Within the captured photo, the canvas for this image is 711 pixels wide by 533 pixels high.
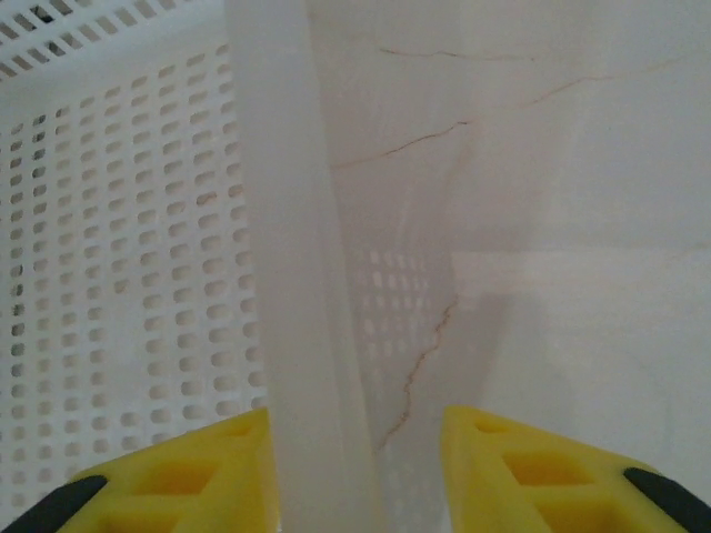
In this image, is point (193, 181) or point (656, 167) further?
point (193, 181)

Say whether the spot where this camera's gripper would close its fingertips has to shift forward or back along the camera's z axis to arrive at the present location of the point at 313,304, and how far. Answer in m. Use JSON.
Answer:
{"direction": "back", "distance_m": 0.021}

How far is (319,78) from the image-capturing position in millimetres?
181

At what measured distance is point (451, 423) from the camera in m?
0.084

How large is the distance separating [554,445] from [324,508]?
39mm

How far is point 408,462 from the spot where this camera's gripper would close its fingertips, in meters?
0.070

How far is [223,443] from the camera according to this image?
0.074 meters

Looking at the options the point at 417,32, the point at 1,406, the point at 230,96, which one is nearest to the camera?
the point at 417,32

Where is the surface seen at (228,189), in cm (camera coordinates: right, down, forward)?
(-5.5, -3.3, 18.7)

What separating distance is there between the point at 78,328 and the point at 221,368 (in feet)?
0.269

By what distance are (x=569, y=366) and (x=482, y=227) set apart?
0.054m

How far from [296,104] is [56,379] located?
199mm

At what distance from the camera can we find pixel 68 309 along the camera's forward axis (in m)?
0.209

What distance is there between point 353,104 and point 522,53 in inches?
2.56

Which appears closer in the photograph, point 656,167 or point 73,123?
point 656,167

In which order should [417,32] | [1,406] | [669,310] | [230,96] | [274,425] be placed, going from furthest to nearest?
[1,406]
[230,96]
[417,32]
[669,310]
[274,425]

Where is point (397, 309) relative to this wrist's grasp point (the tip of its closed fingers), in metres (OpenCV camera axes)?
(0.013, -0.019, 0.066)

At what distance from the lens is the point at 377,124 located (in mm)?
171

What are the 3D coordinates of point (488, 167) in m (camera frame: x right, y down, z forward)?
(0.047, -0.035, 0.156)

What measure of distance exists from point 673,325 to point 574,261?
3.4 cm

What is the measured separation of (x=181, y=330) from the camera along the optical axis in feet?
0.616

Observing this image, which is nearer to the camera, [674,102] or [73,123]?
[674,102]

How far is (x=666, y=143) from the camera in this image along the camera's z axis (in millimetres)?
140

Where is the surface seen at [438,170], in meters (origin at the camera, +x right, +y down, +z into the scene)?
(0.030, -0.035, 0.162)

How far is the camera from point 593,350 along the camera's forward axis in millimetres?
139

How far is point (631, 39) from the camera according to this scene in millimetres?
147

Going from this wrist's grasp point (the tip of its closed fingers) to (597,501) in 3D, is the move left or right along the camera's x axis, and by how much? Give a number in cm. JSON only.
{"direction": "right", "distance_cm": 3.1}
